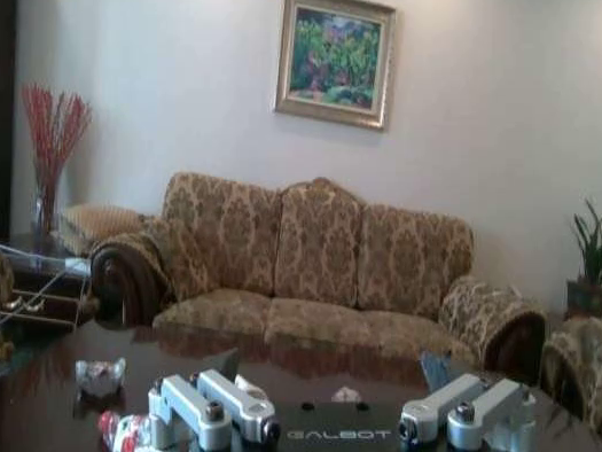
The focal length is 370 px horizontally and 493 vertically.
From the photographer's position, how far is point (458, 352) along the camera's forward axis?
1.820 meters

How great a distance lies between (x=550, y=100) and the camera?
271.9 centimetres

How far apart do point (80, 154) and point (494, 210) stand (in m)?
2.992

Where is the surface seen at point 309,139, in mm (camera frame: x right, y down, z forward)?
(60, -466, 2681)

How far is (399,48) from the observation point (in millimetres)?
2676

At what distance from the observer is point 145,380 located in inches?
40.75

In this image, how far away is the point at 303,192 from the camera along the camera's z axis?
8.110 feet

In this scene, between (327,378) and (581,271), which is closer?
(327,378)

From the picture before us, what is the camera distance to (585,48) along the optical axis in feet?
8.903

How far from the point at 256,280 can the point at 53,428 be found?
1.561m

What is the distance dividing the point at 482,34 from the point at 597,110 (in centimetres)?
98.2

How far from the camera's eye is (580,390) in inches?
62.09

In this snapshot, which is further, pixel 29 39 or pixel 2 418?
pixel 29 39

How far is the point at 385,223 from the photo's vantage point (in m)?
2.432

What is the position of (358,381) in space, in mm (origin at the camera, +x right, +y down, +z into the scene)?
(190, 384, 1220)

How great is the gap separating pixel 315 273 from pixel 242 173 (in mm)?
782

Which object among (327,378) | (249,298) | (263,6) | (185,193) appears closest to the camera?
(327,378)

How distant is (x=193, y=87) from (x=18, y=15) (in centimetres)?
121.2

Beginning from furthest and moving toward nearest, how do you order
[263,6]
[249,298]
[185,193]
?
[263,6] → [185,193] → [249,298]

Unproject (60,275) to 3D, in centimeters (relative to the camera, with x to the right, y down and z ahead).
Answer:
(-118.6, 18.5, 184.6)

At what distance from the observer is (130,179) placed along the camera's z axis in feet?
8.684

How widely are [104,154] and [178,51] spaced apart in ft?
2.452

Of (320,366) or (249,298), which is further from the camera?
(249,298)
